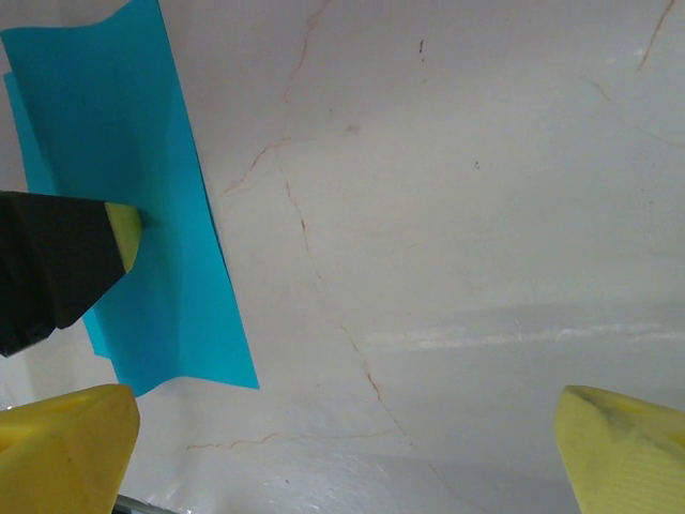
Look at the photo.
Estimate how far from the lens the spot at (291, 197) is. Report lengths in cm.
17.6 centimeters
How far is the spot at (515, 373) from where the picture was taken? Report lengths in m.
0.149 meters
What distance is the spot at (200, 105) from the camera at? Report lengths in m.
0.187 meters
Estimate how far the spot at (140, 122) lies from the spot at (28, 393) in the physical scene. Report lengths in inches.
14.0 inches
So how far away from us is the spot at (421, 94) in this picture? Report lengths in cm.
13.7 centimeters
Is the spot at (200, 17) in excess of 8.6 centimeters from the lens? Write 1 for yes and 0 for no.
1
